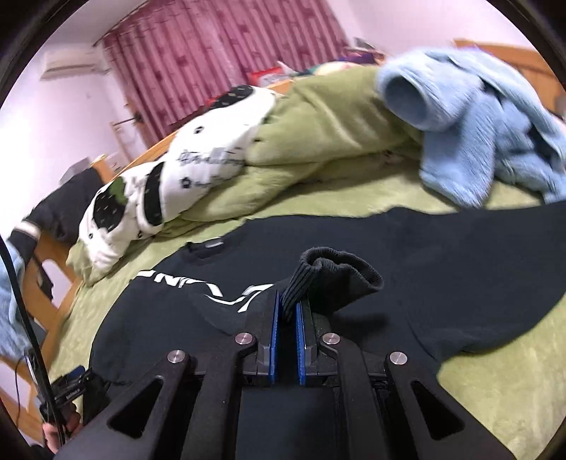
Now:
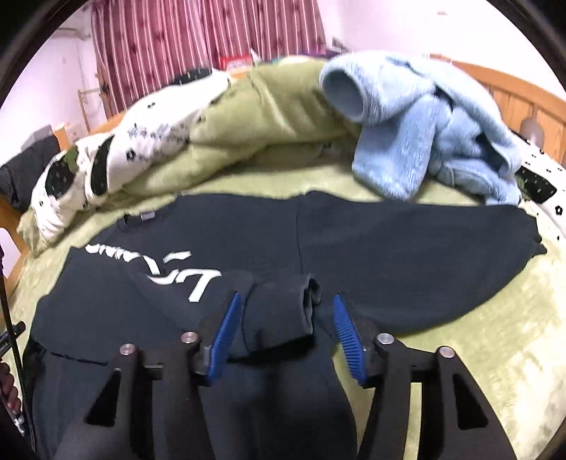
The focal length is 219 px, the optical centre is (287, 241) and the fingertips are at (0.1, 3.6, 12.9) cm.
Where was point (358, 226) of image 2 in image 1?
[443, 243]
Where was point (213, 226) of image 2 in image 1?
[294, 253]
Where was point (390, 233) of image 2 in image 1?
[473, 247]
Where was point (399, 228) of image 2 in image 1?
[480, 240]
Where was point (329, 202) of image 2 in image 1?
[411, 218]
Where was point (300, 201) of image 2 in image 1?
[384, 220]
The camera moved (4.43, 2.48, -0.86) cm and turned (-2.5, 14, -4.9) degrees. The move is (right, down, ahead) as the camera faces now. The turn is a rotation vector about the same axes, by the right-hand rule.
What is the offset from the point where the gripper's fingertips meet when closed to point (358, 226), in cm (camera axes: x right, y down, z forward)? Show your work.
Match in image 1: (443, 243)
Lens distortion: too large to triangulate
Depth by eye ~ 28.5 cm
Right of the camera ~ 9.6 cm
Down from the camera ~ -2.0 cm
Offset = (right, down, depth) - fingertips = (9.6, -2.0, 28.5) - (0.1, 3.6, 12.9) = (9.5, -5.6, 15.6) cm
Between the fingers? no
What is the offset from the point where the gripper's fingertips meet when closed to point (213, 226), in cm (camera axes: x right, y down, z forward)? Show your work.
Match in image 1: (294, 253)
Lens distortion: too large to triangulate
Depth by eye ~ 32.8 cm
Right of the camera ~ -11.5 cm
Down from the camera ~ -2.3 cm
Offset = (right, down, depth) - fingertips = (-11.5, -2.3, 32.8) - (0.1, 3.6, 12.9) = (-11.6, -5.9, 19.9) cm
Between the fingers? no
